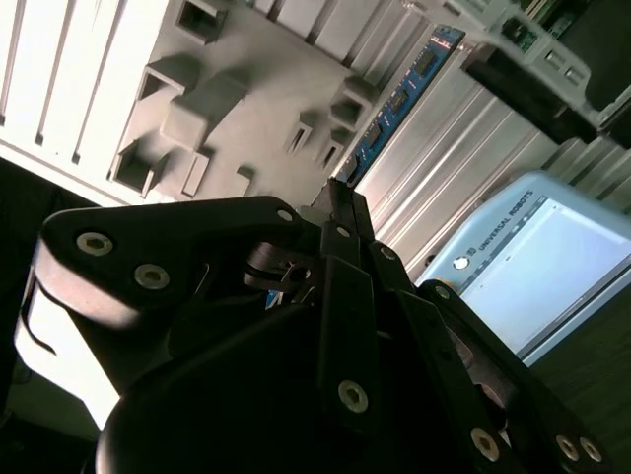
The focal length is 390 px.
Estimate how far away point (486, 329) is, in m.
0.116
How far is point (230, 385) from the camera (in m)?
0.065
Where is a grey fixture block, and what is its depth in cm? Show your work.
Pixel: (175, 71)
Endpoints: (142, 79), (199, 72)
Size in pixels = sqrt((199 - 142)**2 + (79 - 72)**2) = 57 px
Physical size ~ 5.4 cm
Depth = focal length * physical size / size in pixels = 390 * 5.4 / 57 = 36.9 cm
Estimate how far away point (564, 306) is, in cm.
49.0
